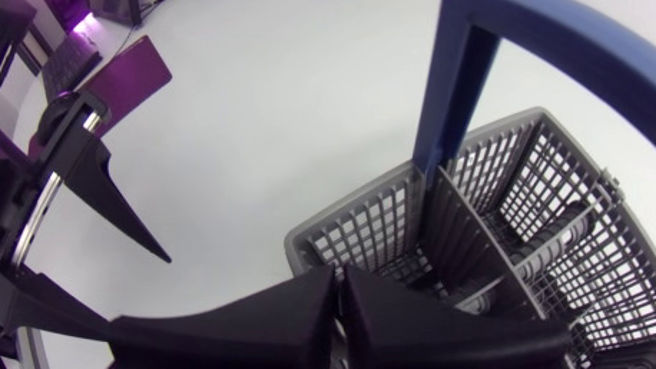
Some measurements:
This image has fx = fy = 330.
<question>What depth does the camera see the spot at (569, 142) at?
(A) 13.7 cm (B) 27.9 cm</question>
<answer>A</answer>
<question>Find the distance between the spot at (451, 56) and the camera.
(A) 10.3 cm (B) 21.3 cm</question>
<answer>A</answer>
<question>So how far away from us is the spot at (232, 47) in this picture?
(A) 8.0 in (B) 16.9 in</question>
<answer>B</answer>
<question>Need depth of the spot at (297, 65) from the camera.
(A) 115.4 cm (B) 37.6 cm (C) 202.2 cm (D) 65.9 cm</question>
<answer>B</answer>
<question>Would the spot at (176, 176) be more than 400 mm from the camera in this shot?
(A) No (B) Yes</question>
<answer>A</answer>
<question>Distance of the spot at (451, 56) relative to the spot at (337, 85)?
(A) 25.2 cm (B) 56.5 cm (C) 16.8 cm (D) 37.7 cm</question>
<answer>A</answer>
